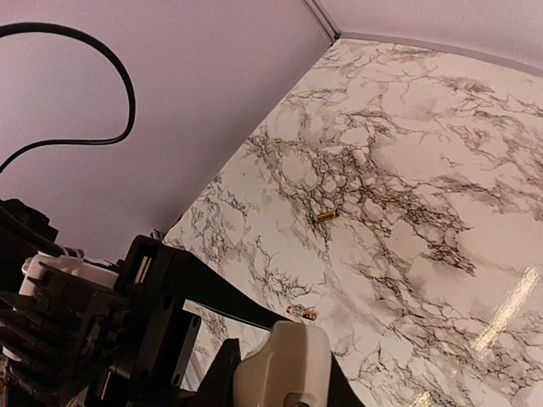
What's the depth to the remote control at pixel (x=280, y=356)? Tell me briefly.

About 5.6 cm.

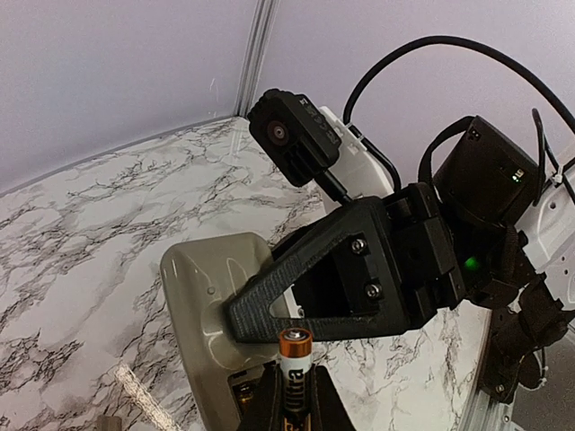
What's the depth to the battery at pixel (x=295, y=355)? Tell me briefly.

About 8.2 cm.

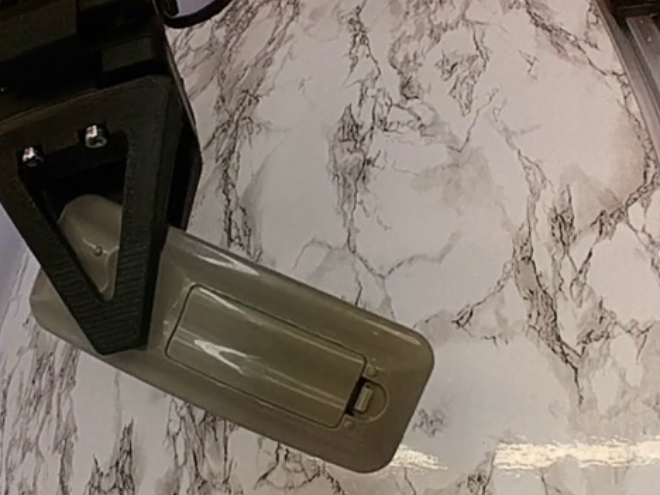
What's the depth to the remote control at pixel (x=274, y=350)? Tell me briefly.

About 13.5 cm.

